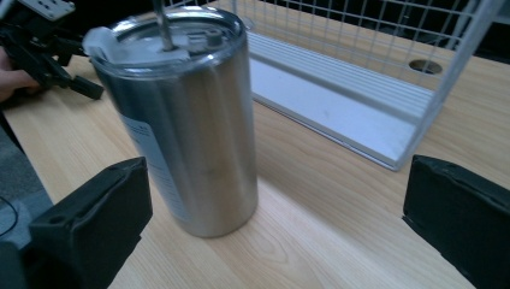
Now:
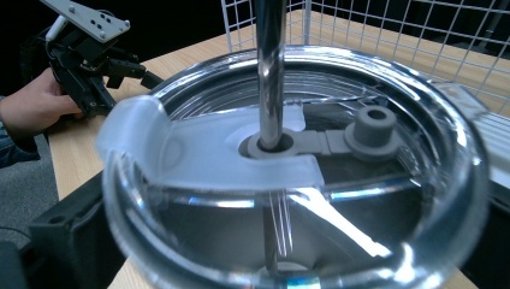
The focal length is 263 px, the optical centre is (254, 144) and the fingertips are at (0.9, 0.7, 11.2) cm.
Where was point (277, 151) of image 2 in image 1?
[172, 50]
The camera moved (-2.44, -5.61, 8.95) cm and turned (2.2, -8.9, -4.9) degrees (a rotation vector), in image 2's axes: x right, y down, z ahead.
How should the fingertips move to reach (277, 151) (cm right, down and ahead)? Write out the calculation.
In image 1: (172, 50)
Lens distortion: small
Corrected for the turn = (172, 50) rotated by (-2.2, 8.9, 4.9) degrees = (223, 59)
Shift in y = 59 - 151 = -92 px
Pixels from centre = 59 - 144 = -85 px
Depth = (focal length · move down - pixels from centre · move ahead) / shift = (263 · (-5.61) - (-85) · 8.95) / (-92) = (-1475.43 - (-760.75)) / (-92) = -714.68 / (-92) = 7.8 cm
Right of the camera = (x - centre x) · depth / focal length = (277 - 254) · 7.8 / 263 = 0.7 cm
Down from the camera = (y - centre y) · depth / focal length = (151 - 144) · 7.8 / 263 = 0.2 cm
From the fingertips = (right, down, depth) - fingertips = (0.7, 0.2, 7.8) - (0.9, 0.7, 11.2) = (-0.2, -0.5, -3.4) cm
Would the fingertips close on that exact spot? maybe
